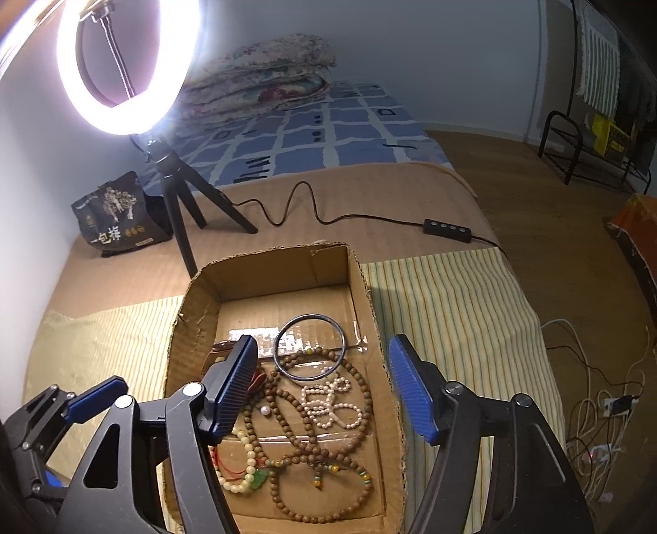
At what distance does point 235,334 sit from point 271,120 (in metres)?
0.816

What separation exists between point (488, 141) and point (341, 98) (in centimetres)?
103.9

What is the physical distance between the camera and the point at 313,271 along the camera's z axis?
26.6 centimetres

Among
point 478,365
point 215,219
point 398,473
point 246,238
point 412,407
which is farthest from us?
point 215,219

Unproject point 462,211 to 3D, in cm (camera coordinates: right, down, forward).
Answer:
(21.9, -9.7, 34.6)

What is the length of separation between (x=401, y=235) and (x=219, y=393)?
0.301 meters

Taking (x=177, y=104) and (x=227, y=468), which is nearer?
(x=227, y=468)

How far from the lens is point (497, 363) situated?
197 mm

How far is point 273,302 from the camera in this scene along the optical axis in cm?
27.8

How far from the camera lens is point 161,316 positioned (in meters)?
0.291

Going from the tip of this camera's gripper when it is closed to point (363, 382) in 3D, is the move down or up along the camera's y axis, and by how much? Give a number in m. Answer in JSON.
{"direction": "down", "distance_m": 0.060}

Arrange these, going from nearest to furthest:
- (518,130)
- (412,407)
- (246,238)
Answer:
(412,407), (246,238), (518,130)

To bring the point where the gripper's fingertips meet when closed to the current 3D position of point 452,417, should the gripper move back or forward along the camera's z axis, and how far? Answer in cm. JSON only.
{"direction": "back", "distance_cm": 6.7}

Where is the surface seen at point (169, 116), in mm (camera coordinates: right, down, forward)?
(-656, -667, 775)

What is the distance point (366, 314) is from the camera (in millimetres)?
205

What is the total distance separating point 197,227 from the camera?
0.411 meters

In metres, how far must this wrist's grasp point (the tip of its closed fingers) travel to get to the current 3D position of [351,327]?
0.120

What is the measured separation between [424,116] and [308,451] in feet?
5.538

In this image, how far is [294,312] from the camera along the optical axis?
267mm

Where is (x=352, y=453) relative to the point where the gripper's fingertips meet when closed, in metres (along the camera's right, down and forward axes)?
(0.023, 0.111, 0.039)

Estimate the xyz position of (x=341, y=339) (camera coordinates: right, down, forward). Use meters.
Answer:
(0.017, 0.064, 0.238)

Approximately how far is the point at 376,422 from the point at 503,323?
0.557 ft

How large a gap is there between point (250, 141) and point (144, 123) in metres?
0.538

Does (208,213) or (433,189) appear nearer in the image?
(433,189)

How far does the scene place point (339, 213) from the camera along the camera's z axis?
369 mm

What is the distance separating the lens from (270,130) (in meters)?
0.708
